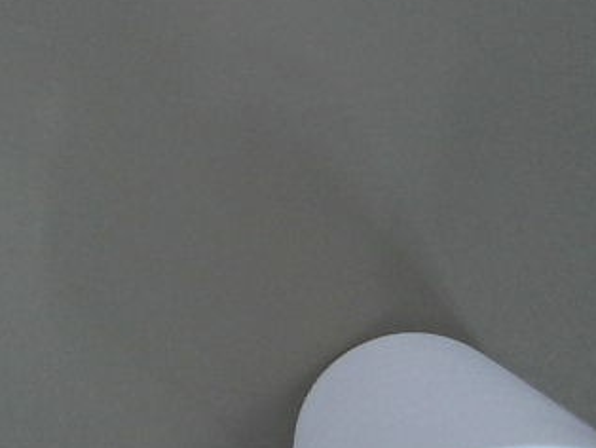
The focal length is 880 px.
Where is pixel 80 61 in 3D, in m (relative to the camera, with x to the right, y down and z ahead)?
(-0.051, -0.038, 0.201)

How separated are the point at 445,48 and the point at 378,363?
7.5 cm

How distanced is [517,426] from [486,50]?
8.9 centimetres

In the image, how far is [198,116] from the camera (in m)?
0.207

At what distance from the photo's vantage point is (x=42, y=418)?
0.721 ft

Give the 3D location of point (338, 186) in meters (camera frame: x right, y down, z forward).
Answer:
(0.010, -0.009, 0.214)

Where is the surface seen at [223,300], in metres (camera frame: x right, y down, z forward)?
(-0.018, 0.019, 0.218)

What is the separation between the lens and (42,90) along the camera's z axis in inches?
7.94

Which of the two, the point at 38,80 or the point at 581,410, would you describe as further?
the point at 581,410

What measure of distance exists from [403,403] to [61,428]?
0.091 metres

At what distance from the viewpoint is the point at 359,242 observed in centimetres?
21.8

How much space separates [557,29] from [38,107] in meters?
0.123

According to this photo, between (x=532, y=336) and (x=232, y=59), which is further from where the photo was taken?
(x=532, y=336)

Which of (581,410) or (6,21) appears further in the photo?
(581,410)

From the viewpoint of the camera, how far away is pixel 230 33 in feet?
0.667

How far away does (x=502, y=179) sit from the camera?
0.714 feet

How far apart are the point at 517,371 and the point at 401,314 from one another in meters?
0.033

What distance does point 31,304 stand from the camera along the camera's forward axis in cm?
21.3

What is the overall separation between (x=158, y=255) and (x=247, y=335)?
0.097ft

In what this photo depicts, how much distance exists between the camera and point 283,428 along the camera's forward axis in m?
0.227

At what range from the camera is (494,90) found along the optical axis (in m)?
0.213
